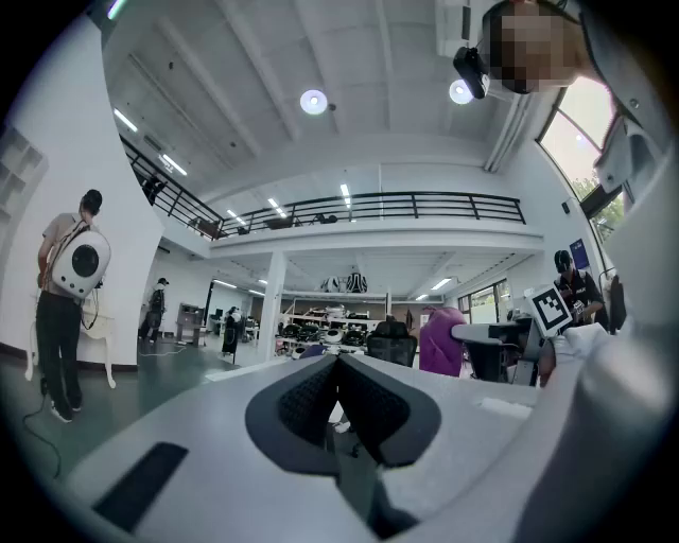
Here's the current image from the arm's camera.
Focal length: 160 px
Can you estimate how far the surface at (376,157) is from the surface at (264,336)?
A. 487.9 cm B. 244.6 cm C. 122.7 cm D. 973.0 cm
A. 487.9 cm
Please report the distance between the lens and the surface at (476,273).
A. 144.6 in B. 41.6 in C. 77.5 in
A. 144.6 in
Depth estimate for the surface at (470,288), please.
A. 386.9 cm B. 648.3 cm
A. 386.9 cm
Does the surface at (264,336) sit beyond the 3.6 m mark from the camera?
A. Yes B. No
B. No
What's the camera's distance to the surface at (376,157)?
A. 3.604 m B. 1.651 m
A. 3.604 m
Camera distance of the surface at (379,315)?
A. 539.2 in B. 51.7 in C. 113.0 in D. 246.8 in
D. 246.8 in
